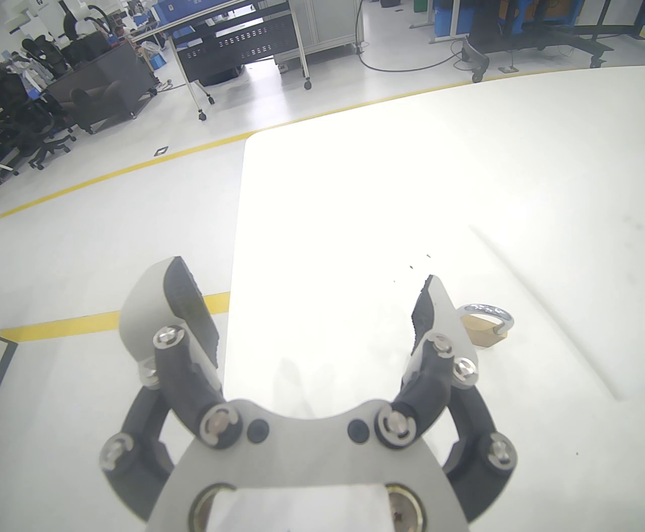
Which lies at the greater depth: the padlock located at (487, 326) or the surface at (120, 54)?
The more distant is the surface at (120, 54).
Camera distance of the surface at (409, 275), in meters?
Its depth is about 0.248 meters.
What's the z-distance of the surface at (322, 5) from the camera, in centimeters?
Roughly 208.2 centimeters from the viewpoint.
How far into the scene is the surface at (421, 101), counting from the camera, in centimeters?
Maybe 41.5 centimeters.
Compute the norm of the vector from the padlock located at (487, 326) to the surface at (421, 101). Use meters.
Roughly 0.415 meters in a straight line.
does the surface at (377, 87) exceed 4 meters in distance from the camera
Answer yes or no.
No.
